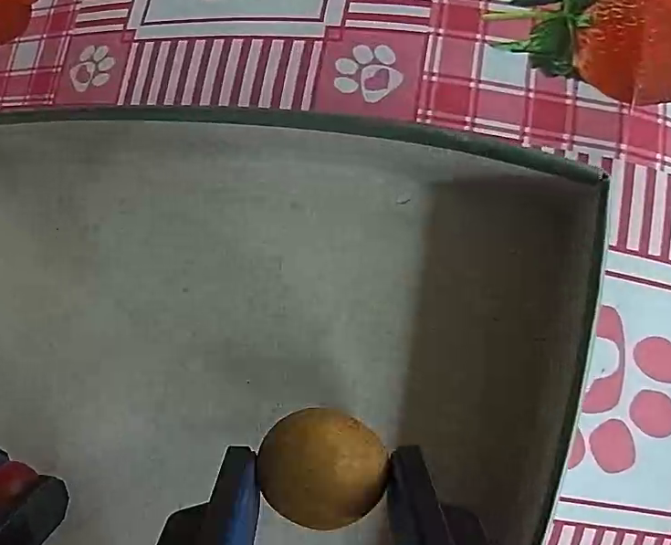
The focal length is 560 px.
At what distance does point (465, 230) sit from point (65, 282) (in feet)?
0.410

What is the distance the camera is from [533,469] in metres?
0.117

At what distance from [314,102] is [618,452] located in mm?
129

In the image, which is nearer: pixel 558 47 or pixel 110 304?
pixel 558 47

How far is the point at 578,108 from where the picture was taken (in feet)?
0.458

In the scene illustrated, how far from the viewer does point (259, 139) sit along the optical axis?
5.26 inches

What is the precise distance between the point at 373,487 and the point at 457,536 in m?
0.025

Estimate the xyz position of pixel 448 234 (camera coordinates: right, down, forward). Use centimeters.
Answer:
(2.9, -1.0, 14.3)

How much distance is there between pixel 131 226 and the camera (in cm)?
16.4

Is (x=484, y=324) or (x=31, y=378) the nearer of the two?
(x=484, y=324)

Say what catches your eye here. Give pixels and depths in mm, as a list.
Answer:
- white tray (189,286): 158 mm

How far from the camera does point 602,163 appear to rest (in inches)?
5.37

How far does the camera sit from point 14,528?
127 mm

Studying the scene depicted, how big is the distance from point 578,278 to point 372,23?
0.094m

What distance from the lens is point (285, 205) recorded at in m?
0.153

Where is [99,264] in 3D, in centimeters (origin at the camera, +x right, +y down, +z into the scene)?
(-7.4, -0.4, 16.6)

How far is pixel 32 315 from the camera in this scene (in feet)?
0.564

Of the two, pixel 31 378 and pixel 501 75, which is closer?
pixel 501 75
